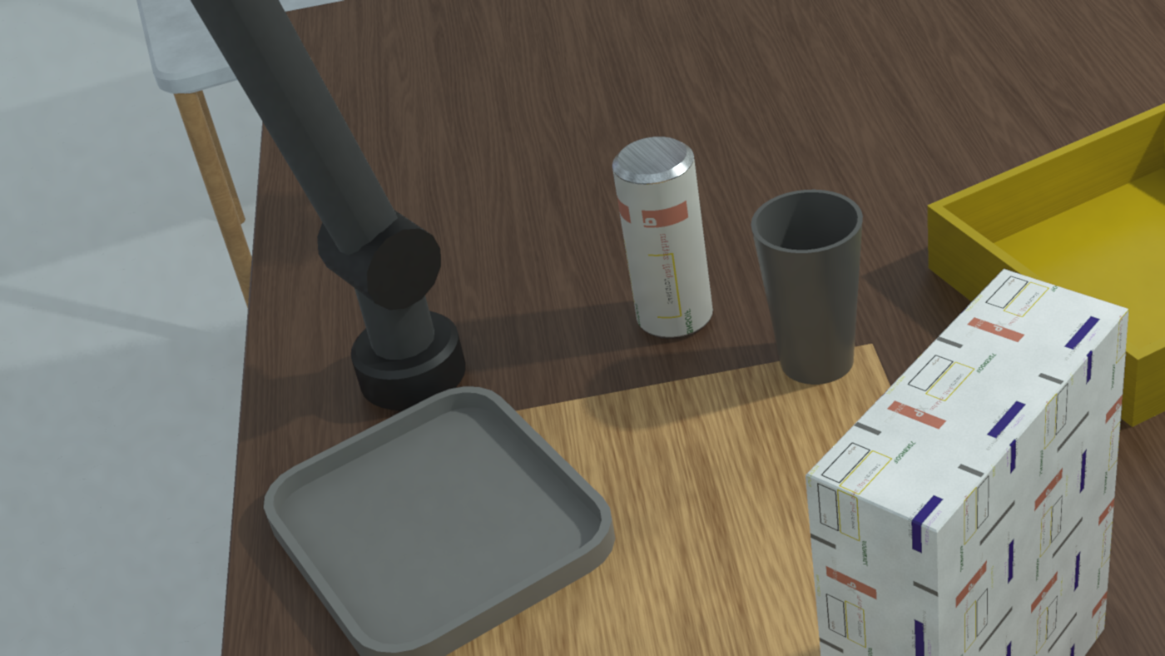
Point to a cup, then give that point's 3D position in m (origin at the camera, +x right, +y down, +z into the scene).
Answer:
(810, 280), at (0.139, -0.029, 0.977)

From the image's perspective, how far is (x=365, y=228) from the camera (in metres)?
1.00

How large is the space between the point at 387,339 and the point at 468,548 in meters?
0.17

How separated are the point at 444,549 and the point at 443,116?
52.9 cm

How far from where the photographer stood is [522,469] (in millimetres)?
1011

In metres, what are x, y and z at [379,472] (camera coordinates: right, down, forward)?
(-0.131, 0.093, 1.029)

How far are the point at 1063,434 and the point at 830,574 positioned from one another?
0.12m

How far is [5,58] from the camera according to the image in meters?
3.19

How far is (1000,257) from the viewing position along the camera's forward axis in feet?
3.38

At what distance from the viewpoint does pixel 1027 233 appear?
1.13 m

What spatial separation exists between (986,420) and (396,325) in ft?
1.57

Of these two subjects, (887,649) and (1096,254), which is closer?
(887,649)

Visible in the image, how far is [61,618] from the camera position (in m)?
1.92

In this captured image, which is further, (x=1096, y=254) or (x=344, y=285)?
(x=344, y=285)

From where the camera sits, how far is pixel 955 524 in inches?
25.27

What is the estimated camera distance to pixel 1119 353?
728mm

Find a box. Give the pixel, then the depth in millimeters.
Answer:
(979, 487), 648 millimeters

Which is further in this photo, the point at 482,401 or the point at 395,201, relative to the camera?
the point at 395,201

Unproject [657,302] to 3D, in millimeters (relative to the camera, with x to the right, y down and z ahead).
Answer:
(51, -17, 1076)
